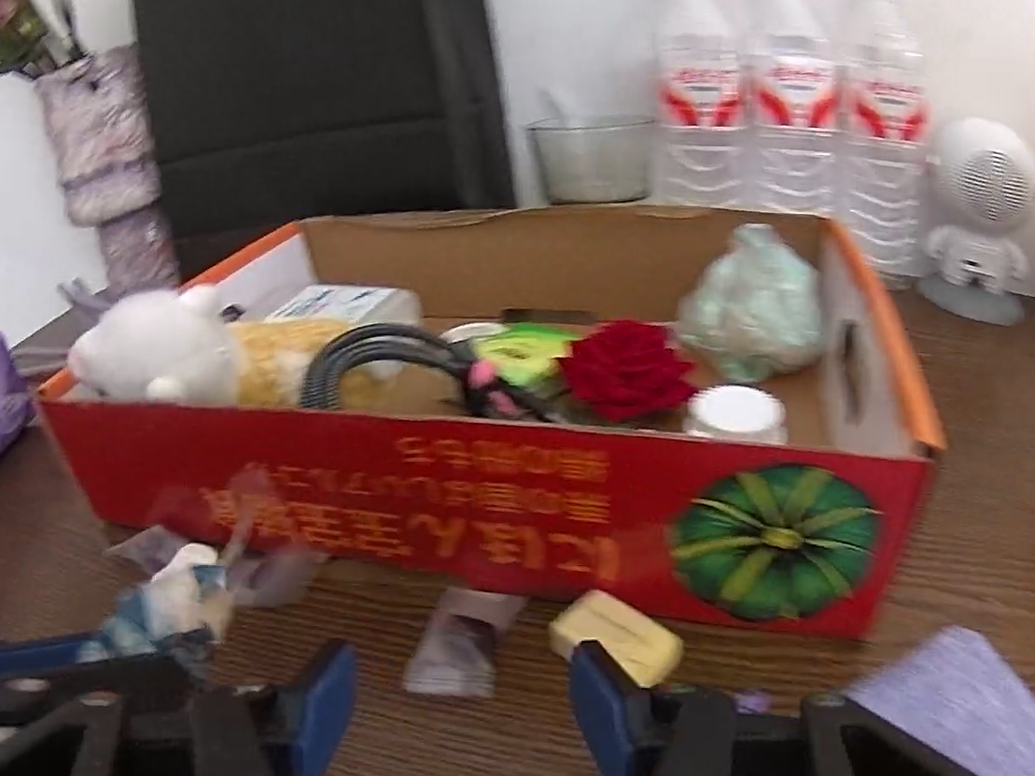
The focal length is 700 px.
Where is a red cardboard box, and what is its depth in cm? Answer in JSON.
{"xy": [370, 490], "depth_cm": 21.5}
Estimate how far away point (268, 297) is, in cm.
39.7
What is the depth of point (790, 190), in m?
0.378
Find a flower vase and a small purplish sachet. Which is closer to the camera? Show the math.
Flower vase: pixel (99, 135), depth ≈ 45.3 cm
Small purplish sachet: pixel (463, 640), depth ≈ 20.5 cm
Comparison: 20.5 < 45.3
Answer: small purplish sachet
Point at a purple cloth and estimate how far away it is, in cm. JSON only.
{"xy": [986, 733], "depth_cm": 14.1}
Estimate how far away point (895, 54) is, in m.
0.304
